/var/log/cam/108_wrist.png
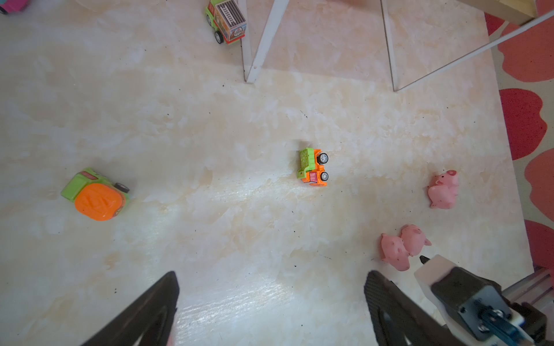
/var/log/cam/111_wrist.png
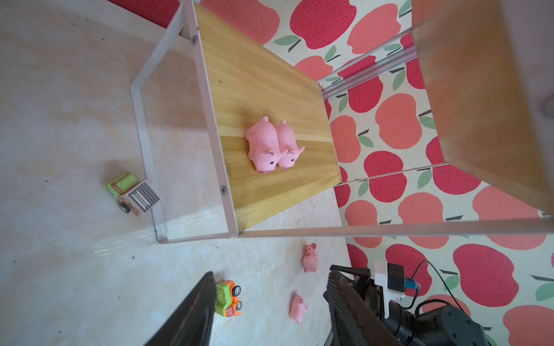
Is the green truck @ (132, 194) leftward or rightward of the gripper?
Left.
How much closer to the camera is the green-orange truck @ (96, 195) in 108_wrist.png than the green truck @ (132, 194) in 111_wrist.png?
0.055 metres.
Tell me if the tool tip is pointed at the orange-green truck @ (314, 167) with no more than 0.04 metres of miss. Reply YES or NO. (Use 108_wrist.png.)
NO.
